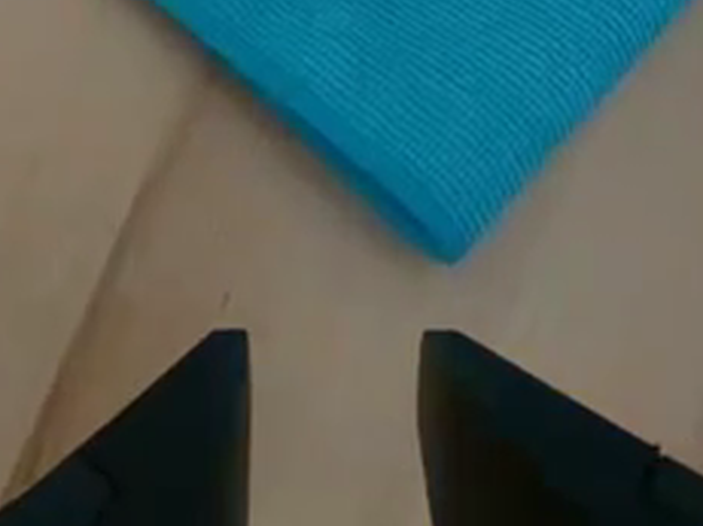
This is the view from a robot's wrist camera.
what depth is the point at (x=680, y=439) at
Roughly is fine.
8 inches
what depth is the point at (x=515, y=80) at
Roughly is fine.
8 inches
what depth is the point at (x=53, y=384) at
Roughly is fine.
7 inches
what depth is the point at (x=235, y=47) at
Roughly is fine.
7 inches
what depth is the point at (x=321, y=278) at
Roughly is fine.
8 inches
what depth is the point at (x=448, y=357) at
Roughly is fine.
4 inches
